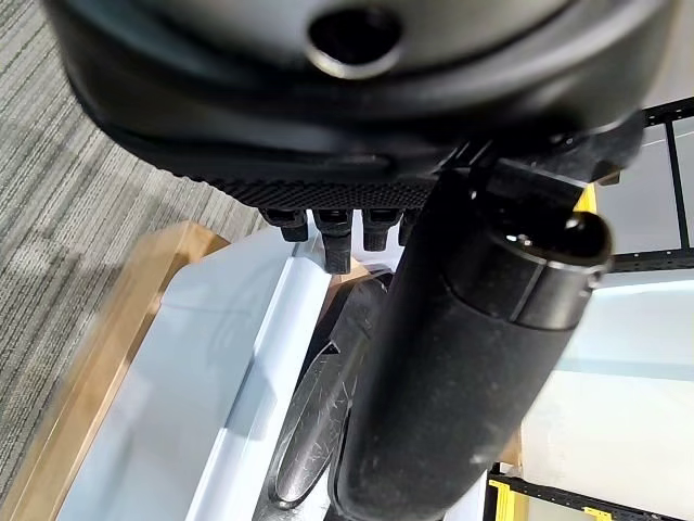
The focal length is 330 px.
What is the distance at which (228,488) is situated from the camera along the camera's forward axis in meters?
0.16

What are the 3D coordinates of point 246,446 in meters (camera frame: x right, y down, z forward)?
(-0.059, 0.085, 0.164)

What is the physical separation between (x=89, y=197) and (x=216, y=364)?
44.4cm

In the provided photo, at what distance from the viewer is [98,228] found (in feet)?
1.59

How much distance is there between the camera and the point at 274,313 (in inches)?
7.47

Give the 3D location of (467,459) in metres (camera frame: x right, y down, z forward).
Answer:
(0.024, 0.044, 0.079)

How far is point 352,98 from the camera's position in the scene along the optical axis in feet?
0.17

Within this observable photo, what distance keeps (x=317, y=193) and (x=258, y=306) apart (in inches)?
5.61

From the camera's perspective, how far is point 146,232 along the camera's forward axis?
53.1cm

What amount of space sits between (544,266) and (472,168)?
22 millimetres

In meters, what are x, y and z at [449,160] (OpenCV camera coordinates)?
(0.016, -0.022, 0.063)

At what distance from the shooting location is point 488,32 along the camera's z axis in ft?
0.14

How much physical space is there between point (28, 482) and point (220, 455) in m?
0.46

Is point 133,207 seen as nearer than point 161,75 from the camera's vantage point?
No

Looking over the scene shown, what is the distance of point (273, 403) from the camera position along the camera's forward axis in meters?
0.17

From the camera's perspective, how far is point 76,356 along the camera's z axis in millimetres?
462

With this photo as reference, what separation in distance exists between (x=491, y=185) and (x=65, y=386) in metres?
0.61

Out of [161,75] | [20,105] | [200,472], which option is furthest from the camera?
[20,105]

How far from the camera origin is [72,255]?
461 mm

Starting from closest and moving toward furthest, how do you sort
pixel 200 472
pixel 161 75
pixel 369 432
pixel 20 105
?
1. pixel 161 75
2. pixel 369 432
3. pixel 200 472
4. pixel 20 105

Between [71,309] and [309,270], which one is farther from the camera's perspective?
[71,309]

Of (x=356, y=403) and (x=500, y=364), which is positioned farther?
(x=356, y=403)

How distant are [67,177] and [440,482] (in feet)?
2.00
